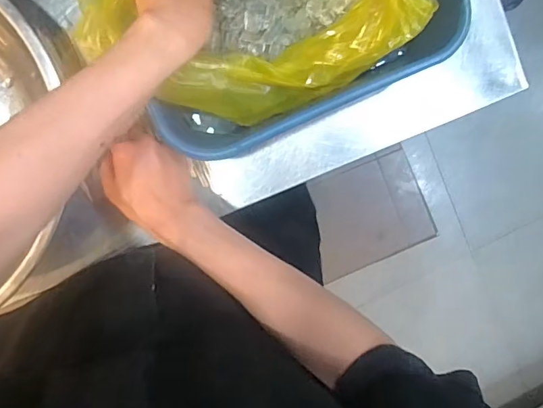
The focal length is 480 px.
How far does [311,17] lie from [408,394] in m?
0.410

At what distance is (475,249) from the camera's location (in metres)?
1.515

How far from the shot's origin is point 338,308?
1.445 feet

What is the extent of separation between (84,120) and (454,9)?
39.4cm

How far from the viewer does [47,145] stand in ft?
1.129

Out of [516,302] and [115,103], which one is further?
[516,302]

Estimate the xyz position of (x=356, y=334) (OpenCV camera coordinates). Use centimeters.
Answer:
(7.6, 11.2, 42.8)

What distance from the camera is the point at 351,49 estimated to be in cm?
46.1

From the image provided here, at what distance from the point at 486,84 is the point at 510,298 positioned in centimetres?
111.7

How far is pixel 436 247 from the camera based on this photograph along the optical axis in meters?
1.515

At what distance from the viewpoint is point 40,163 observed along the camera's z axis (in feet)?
1.119

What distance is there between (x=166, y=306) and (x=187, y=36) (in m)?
0.248

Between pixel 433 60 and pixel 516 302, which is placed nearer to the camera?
pixel 433 60

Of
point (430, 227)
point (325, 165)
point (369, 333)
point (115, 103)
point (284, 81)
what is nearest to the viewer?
point (115, 103)

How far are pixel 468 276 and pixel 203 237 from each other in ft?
4.182

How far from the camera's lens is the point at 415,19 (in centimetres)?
42.4

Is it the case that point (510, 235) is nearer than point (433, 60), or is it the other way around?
point (433, 60)

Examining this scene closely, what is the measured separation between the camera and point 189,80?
0.459m

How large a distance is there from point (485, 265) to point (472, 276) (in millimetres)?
57

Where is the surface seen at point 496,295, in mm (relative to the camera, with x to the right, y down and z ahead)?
(736, 294, 1534)

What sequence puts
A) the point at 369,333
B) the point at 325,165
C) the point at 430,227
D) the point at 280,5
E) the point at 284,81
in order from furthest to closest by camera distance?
the point at 430,227 → the point at 325,165 → the point at 280,5 → the point at 284,81 → the point at 369,333

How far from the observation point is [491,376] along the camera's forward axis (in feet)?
5.108

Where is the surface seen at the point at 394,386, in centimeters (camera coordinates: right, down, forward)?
(9.8, 13.9, 38.3)
